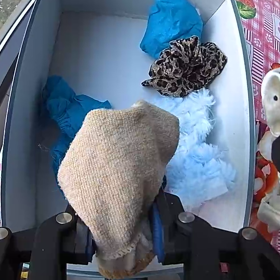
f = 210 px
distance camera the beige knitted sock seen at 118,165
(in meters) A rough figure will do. approx. 0.08m
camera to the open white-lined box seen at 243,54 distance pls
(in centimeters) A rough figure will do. approx. 18cm
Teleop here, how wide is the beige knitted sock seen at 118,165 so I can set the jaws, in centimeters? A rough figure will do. approx. 4cm
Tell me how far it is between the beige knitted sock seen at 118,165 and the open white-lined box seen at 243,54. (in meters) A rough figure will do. approx. 0.18m
